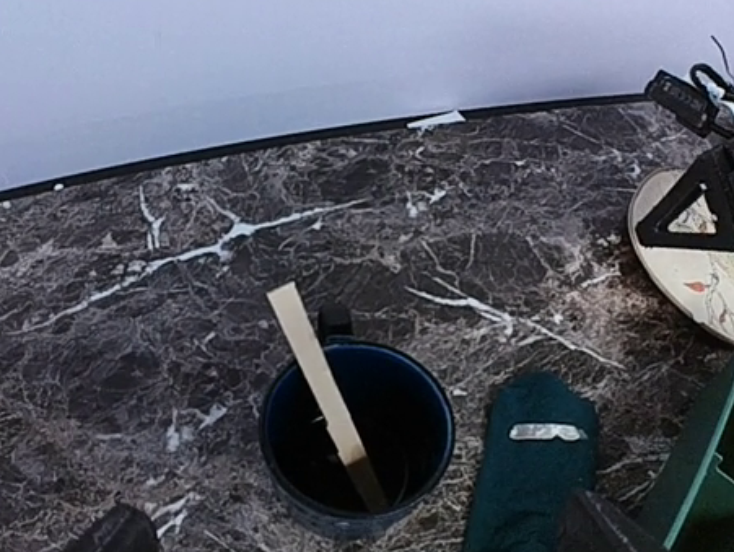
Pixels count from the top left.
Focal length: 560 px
The camera's distance to the spot at pixel (220, 295) comes out to 38.1 cm.
When the spot at pixel (671, 490) and the spot at pixel (645, 175) are compared by distance to the camera, the closer is the spot at pixel (671, 490).
Of the spot at pixel (541, 121) and the spot at pixel (77, 293), the more remote from the camera is the spot at pixel (541, 121).
From where the picture was taken, the spot at pixel (396, 534) is about 29.8 cm away.
From the viewpoint of this photo, the spot at pixel (593, 520) is 8.1 cm away.
Measured point to point, the spot at pixel (396, 534) and the spot at pixel (645, 175) are 41.3 cm apart.
